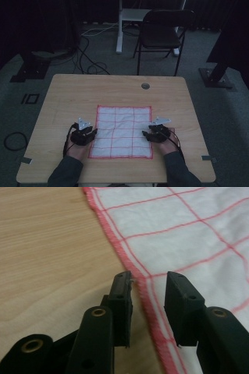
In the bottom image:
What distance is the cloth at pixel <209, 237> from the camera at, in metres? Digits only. 0.161
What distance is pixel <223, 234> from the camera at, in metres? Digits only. 0.163
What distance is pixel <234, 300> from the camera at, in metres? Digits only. 0.127
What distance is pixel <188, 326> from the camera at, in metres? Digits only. 0.074
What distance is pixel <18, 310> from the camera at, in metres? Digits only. 0.121
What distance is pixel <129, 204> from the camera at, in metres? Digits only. 0.182
